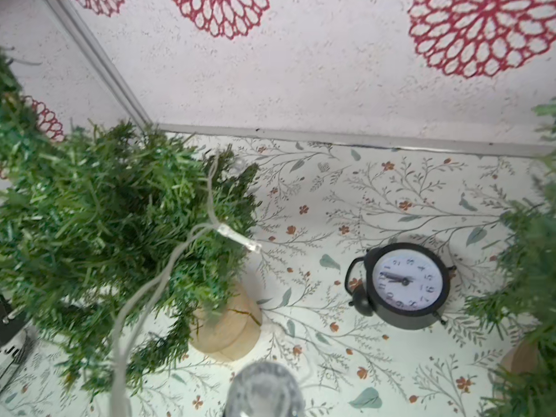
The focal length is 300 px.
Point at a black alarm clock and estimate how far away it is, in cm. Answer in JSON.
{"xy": [404, 289], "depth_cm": 34.9}
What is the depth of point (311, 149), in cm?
56.0
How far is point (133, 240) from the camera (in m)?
0.234
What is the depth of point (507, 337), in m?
0.315
